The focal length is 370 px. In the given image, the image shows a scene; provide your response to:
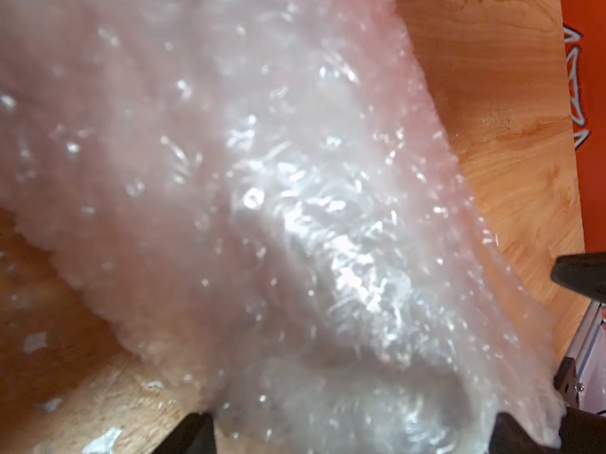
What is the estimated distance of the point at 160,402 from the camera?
131mm

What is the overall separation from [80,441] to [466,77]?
11.55 inches

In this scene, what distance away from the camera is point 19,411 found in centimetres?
10.9

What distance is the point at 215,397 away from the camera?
0.110 metres

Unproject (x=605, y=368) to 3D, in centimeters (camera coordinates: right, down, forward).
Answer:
(50.5, 22.3, 56.2)

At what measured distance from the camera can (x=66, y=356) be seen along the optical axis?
11.5cm

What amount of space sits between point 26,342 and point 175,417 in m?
0.049

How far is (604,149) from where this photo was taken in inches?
19.97

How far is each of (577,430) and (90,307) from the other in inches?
17.57

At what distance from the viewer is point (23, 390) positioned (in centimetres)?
10.9

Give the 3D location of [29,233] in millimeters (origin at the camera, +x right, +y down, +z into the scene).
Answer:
(-70, 1, 108)

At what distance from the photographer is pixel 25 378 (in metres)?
0.110

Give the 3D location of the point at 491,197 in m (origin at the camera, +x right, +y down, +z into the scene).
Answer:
(0.160, -0.024, 0.295)

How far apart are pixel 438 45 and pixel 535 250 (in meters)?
0.236

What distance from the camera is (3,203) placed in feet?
0.350

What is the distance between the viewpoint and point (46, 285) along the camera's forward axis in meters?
0.113

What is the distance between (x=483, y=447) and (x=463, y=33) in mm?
267
